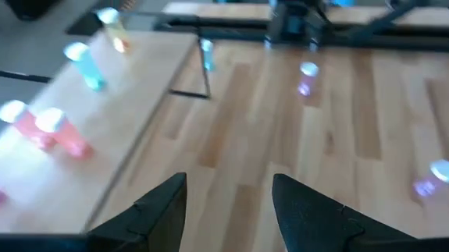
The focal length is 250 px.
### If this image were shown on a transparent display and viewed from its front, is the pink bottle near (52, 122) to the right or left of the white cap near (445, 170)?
Left.

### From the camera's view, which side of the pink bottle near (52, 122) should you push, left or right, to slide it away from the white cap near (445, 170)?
Right.

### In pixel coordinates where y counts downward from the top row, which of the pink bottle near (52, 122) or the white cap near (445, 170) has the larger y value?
The white cap.

